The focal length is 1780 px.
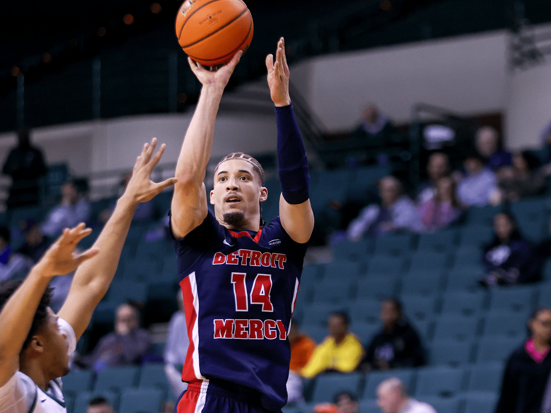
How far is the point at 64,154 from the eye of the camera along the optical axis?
2961 centimetres

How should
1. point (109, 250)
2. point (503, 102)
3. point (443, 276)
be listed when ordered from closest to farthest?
point (109, 250) → point (443, 276) → point (503, 102)

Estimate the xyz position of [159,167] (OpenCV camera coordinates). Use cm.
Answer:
(-163, -55, 2511)

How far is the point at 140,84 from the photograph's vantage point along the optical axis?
2947cm

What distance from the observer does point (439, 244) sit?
18358 millimetres

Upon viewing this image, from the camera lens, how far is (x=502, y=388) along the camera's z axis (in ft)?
40.2

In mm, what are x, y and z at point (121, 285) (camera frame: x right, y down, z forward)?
(-1726, 887, 20003)

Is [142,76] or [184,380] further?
[142,76]

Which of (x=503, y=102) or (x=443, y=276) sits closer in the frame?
(x=443, y=276)

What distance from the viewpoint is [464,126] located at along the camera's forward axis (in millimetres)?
24786

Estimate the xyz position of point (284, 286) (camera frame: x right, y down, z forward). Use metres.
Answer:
(0.03, 0.28, 6.33)

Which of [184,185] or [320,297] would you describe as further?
[320,297]

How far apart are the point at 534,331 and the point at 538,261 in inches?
150

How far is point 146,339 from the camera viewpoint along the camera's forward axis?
17.0 m

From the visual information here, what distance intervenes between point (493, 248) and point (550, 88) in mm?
8100

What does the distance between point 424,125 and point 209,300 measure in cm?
1933

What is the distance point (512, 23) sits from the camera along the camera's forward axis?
24.3 meters

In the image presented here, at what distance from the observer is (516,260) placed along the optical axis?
53.8ft

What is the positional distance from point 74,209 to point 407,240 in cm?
620

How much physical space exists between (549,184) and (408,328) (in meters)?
4.75

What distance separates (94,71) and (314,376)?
1424 cm

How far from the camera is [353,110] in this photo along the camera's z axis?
95.9 feet

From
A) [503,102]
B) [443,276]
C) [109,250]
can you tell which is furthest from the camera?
[503,102]
